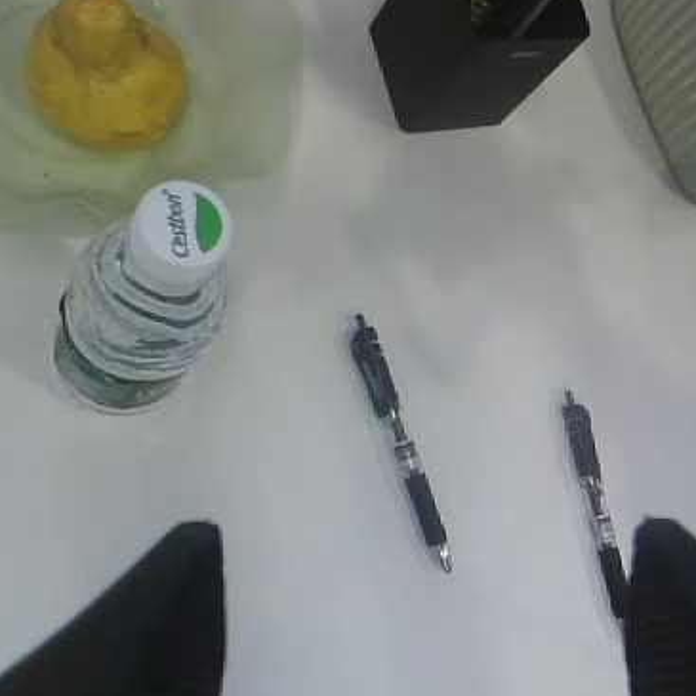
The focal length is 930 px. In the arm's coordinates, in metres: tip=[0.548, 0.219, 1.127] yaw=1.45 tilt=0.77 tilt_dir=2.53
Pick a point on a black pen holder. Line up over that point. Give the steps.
Black pen holder: pixel (454, 77)
Going straight down, the gripper lands at: (96, 611)
Gap right in the picture ≈ 0.149 m
Gap up in the picture ≈ 0.282 m
Picture right, in the arm's axes = (cos(yaw), sin(yaw)) = (cos(1.45), sin(1.45)) = (0.121, 0.993)
Picture up, in the arm's axes = (-sin(yaw), cos(yaw)) = (-0.993, 0.121)
Move = gap right · picture right + gap up · picture up = 0.149 · (0.121, 0.993) + 0.282 · (-0.993, 0.121) = (-0.262, 0.182) m
Goal = tip + move = (0.548, 0.219) + (-0.262, 0.182) = (0.286, 0.401) m
Length of the move = √((-0.262)² + 0.182²) = 0.319 m
Already lined up (within 0.02 m)? 0.319 ≥ 0.02, so no
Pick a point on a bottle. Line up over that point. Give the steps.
Bottle: pixel (140, 309)
Going straight down, the gripper lands at: (96, 611)
Gap right in the picture ≈ -0.012 m, ignoring height (the point only appears right of the landing spot because of the viewpoint)
Gap up in the picture ≈ 0.102 m
Picture right, in the arm's axes = (cos(yaw), sin(yaw)) = (cos(1.45), sin(1.45)) = (0.121, 0.993)
Picture up, in the arm's axes = (-sin(yaw), cos(yaw)) = (-0.993, 0.121)
Move = gap right · picture right + gap up · picture up = -0.012 · (0.121, 0.993) + 0.102 · (-0.993, 0.121) = (-0.103, 0.000) m
Goal = tip + move = (0.548, 0.219) + (-0.103, 0.000) = (0.445, 0.219) m
Length of the move = √((-0.103)² + 0.000²) = 0.103 m
Already lined up (within 0.02 m)? 0.103 ≥ 0.02, so no
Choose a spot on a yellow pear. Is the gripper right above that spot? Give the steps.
Yellow pear: pixel (107, 77)
Going straight down, the gripper lands at: (96, 611)
Gap right in the picture ≈ -0.027 m
Gap up in the picture ≈ 0.237 m
Picture right, in the arm's axes = (cos(yaw), sin(yaw)) = (cos(1.45), sin(1.45)) = (0.121, 0.993)
Picture up, in the arm's axes = (-sin(yaw), cos(yaw)) = (-0.993, 0.121)
Move = gap right · picture right + gap up · picture up = -0.027 · (0.121, 0.993) + 0.237 · (-0.993, 0.121) = (-0.239, 0.002) m
Goal = tip + move = (0.548, 0.219) + (-0.239, 0.002) = (0.309, 0.221) m
Length of the move = √((-0.239)² + 0.002²) = 0.239 m
Lined up (within 0.02 m)? 0.239 ≥ 0.02, so no
